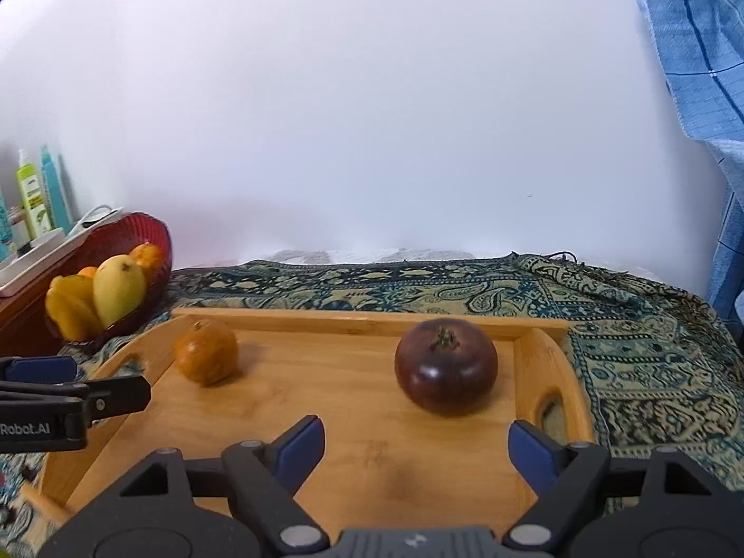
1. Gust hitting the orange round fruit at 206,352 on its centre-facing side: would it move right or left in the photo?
left
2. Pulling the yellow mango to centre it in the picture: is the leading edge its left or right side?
right
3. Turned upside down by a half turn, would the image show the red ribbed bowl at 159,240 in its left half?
no
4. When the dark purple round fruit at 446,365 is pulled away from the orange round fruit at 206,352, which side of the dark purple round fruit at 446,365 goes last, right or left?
left
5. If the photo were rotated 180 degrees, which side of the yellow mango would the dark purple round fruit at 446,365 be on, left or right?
left
